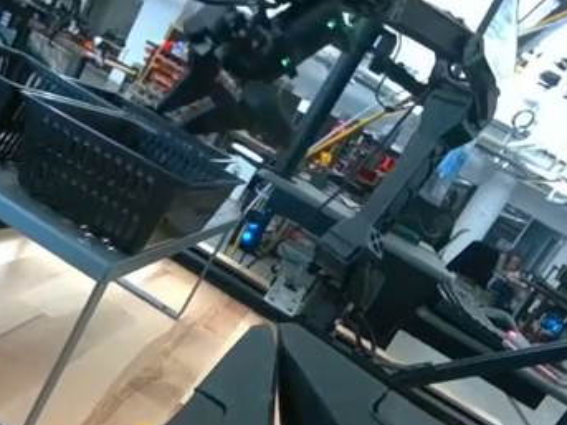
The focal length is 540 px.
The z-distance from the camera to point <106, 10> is 3977 millimetres.
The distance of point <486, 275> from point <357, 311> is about 3266 millimetres.
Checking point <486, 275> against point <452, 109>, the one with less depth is point <452, 109>.
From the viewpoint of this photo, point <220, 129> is 545 millimetres away.
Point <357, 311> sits 813 millimetres from the camera.
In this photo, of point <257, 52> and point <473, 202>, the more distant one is point <473, 202>.
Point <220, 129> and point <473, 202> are 3524 millimetres apart.
